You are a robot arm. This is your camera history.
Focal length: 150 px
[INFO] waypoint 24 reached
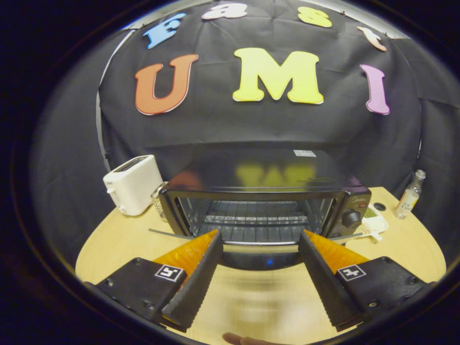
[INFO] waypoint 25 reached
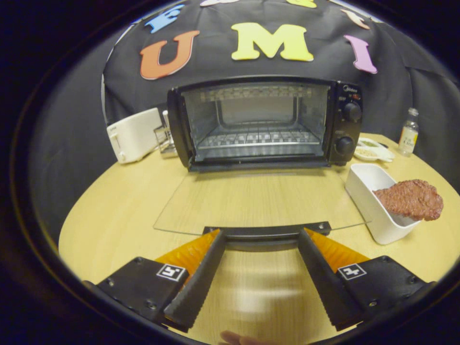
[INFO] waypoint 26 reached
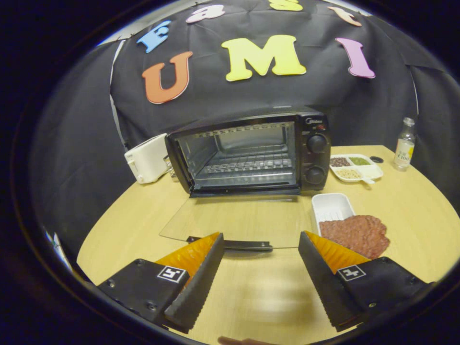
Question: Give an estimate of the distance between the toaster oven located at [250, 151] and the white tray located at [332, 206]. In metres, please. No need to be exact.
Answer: 0.32

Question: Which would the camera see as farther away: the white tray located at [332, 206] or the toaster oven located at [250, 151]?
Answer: toaster oven

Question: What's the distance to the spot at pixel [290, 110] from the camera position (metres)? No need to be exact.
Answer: 0.29

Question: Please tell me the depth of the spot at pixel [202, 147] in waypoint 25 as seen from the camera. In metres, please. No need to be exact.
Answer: 0.31

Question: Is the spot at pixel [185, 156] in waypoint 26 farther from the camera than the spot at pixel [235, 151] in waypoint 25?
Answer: yes

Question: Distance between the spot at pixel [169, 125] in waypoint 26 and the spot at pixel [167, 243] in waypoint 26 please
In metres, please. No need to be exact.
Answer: 0.63

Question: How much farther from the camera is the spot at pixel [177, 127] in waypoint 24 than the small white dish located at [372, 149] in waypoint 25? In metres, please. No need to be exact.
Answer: 0.29

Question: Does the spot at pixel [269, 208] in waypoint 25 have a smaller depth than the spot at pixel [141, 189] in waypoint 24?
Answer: yes

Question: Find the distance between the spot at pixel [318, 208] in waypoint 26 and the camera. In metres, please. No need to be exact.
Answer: 0.25

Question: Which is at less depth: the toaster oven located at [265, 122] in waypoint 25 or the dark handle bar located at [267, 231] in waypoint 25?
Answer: dark handle bar

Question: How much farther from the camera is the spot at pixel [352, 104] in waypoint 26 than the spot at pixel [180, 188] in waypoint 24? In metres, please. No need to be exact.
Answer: 0.23

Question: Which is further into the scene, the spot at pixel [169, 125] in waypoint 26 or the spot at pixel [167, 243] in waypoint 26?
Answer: spot at pixel [169, 125] in waypoint 26

